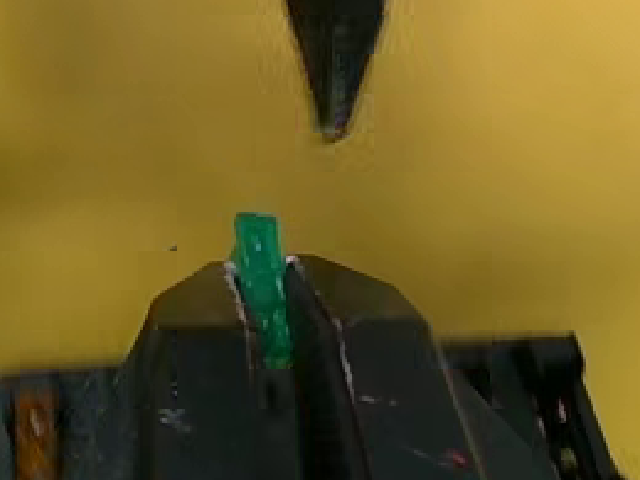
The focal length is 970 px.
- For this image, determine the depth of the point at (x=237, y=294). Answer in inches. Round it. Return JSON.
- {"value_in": 4}
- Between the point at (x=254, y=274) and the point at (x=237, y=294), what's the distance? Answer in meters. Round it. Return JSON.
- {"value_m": 0.01}
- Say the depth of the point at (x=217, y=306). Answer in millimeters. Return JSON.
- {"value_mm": 83}
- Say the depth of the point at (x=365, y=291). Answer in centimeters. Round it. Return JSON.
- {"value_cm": 9}
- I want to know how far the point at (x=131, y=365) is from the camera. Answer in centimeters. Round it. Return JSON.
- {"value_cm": 8}
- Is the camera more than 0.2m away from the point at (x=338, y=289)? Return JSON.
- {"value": false}
